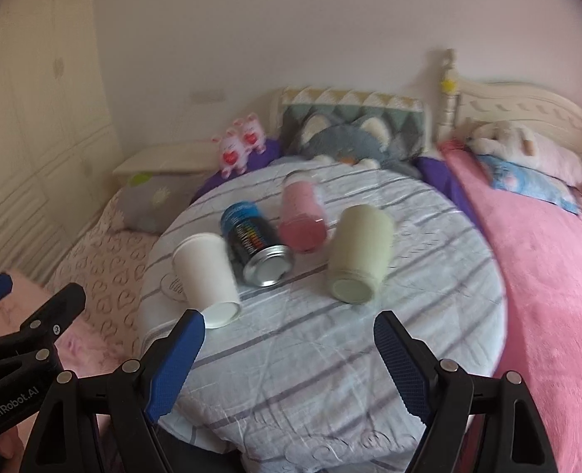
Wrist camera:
Q1. In this picture, how far from the camera is the spot at pixel (255, 63)?
a: 60.8 cm
b: 427.2 cm
c: 223.0 cm
d: 116.4 cm
A1. d

Q2. depth of the spot at pixel (354, 422)
a: 12.5 cm
b: 18.6 cm
c: 5.6 cm
d: 8.4 cm
A2. b

Q3. Nearer to camera: the spot at pixel (459, 327), or the spot at pixel (243, 80)?
a: the spot at pixel (459, 327)
b: the spot at pixel (243, 80)
A3. a

Q4. is the spot at pixel (270, 266) closer than 18 cm to the camera
a: No
b: Yes
A4. a

Q5. camera to the spot at pixel (393, 50) distance pls
a: 173.6 cm
b: 93.9 cm
c: 321.0 cm
A5. b

Q6. is the spot at pixel (89, 244) further away than 300 cm from cam
a: Yes
b: No
A6. b

